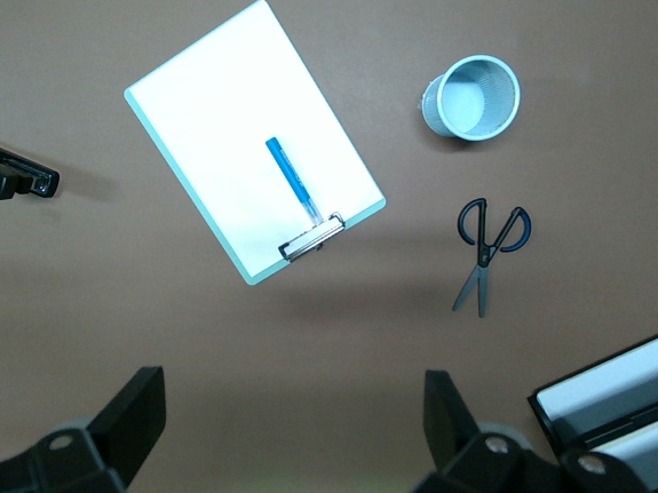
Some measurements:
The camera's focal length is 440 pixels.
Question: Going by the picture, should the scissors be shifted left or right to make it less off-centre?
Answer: left

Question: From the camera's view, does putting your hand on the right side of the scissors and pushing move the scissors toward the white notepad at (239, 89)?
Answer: yes

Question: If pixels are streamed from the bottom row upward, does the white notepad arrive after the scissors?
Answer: yes

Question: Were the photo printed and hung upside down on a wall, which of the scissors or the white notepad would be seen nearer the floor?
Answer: the white notepad

